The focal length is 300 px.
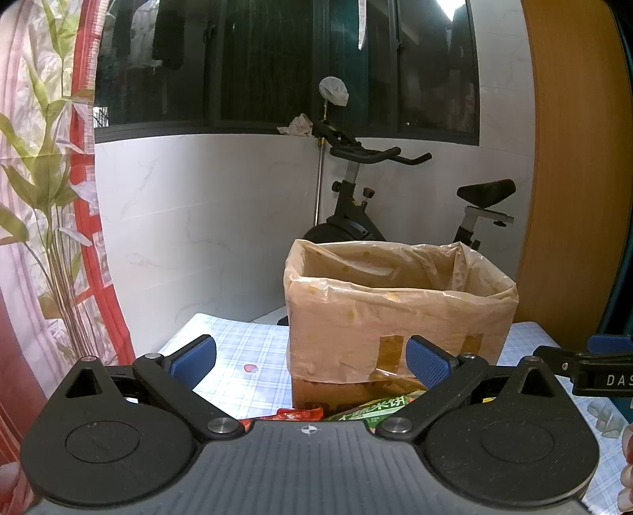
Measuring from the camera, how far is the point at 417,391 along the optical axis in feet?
1.169

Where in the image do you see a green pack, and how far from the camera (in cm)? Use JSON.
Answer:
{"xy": [379, 408], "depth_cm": 31.5}

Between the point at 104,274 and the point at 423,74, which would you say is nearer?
the point at 104,274

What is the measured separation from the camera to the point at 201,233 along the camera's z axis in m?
1.226

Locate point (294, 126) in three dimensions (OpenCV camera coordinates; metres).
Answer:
(-0.102, -0.789, 1.555)

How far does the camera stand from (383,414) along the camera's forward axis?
0.299 m

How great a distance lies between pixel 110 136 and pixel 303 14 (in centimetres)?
152.8

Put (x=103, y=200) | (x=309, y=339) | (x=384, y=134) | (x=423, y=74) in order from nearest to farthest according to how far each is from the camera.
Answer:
(x=309, y=339), (x=103, y=200), (x=423, y=74), (x=384, y=134)

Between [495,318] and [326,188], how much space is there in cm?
151.8

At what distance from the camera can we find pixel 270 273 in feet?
5.207

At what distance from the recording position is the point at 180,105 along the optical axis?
112.4 centimetres

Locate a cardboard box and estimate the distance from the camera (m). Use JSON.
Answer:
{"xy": [395, 317], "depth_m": 0.317}

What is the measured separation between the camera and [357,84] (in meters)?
1.599

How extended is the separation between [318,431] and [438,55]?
5.526 ft

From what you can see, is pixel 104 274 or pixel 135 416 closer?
pixel 135 416

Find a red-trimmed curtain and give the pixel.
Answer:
(51, 198)

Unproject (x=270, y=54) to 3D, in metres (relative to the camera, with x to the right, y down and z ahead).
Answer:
(-0.245, -1.229, 1.395)

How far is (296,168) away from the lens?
5.210ft

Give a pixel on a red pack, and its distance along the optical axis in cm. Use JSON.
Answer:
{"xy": [300, 414], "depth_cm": 36.2}

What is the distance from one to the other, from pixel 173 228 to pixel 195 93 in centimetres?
66.9

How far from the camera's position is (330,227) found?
144.1 cm
